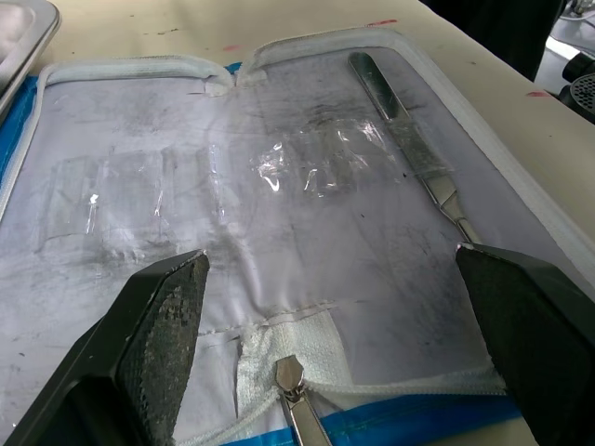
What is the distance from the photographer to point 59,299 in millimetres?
98

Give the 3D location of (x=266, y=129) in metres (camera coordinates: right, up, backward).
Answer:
(-0.012, 0.035, -0.138)

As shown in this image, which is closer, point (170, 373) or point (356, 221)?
point (170, 373)

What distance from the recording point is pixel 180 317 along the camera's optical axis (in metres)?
0.080

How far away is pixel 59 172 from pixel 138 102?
0.046 meters

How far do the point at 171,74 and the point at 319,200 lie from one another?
0.108m

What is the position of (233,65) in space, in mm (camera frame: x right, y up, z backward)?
(-32, 77, -178)

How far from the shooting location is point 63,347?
0.090m

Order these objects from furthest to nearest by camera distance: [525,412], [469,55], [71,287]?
[469,55] → [71,287] → [525,412]

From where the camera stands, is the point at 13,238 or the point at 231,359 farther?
the point at 13,238

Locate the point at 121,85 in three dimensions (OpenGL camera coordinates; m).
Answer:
(-0.081, 0.062, -0.165)

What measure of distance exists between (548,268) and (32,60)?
0.229 meters

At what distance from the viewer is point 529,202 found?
0.110 metres

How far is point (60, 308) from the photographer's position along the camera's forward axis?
0.317 ft

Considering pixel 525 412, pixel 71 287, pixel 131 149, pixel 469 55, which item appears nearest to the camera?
pixel 525 412

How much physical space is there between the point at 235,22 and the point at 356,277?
0.196 metres

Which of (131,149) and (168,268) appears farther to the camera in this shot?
(131,149)

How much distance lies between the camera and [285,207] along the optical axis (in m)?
0.115

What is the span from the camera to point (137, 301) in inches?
2.66

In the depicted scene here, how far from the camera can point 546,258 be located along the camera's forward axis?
0.098m

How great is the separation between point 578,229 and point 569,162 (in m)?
0.032

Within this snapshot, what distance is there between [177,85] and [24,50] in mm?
93

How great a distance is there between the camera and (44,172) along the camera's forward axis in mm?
131
